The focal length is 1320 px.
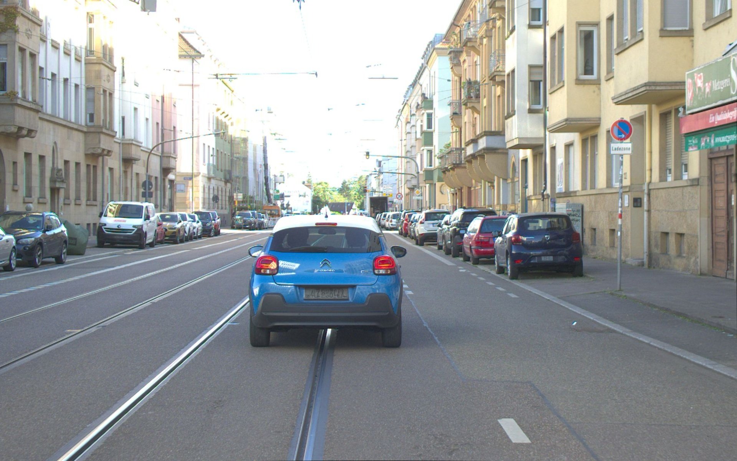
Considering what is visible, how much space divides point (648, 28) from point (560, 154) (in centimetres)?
1927

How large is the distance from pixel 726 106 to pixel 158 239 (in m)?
36.3

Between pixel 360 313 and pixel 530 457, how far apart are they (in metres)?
5.32

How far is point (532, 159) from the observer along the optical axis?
57170 mm

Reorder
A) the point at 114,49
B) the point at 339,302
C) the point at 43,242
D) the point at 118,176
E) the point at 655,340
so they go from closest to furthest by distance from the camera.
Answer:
the point at 339,302
the point at 655,340
the point at 43,242
the point at 114,49
the point at 118,176

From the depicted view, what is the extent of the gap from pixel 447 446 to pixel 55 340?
327 inches

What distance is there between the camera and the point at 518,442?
29.6 feet

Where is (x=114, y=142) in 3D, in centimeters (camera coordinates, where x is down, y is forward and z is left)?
(-396, 6282, 1202)

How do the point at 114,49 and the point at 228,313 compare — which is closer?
the point at 228,313

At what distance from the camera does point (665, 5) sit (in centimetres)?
2834

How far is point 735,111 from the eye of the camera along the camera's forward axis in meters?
22.6

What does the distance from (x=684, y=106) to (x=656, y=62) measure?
198cm

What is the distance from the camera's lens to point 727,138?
22.7 m

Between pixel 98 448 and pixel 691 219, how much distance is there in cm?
2261

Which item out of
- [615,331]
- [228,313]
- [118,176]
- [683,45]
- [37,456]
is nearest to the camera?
[37,456]

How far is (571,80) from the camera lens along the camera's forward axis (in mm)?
40521

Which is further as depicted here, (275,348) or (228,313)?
(228,313)

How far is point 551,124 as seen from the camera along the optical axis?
50049 millimetres

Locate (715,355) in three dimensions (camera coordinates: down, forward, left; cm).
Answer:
(147, 1499, -399)

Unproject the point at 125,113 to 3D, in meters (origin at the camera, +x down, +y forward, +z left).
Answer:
(-5.58, 65.89, 12.05)

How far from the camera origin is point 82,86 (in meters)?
59.5

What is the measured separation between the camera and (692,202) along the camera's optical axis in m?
29.4

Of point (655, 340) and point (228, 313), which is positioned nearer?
point (655, 340)
